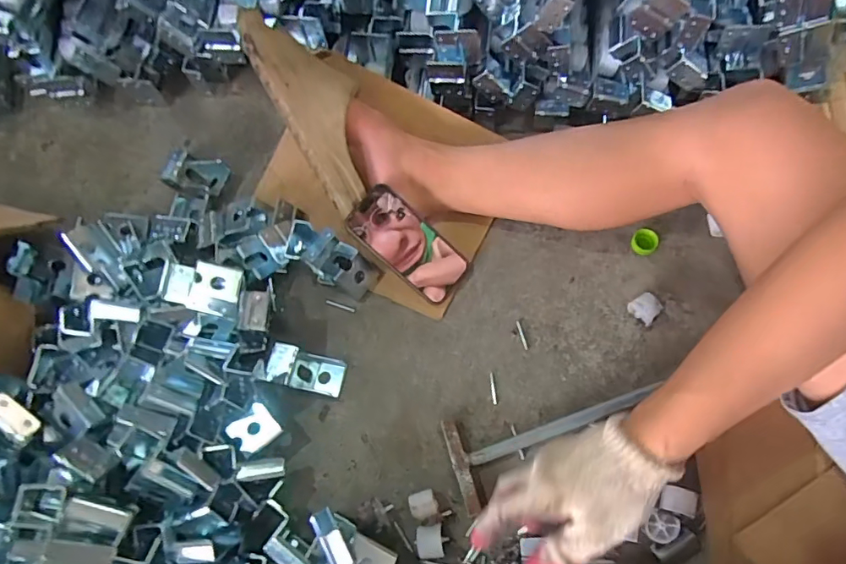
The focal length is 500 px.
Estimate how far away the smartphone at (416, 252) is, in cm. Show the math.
Edges: (360, 199), (453, 287)
Real size across the line of sight ~ 15.3 cm
Size in pixels = sqrt((453 - 360)**2 + (287 - 199)**2) = 128 px
Depth = focal length * real size / size in pixels = 500 * 15.3 / 128 = 59.8 cm
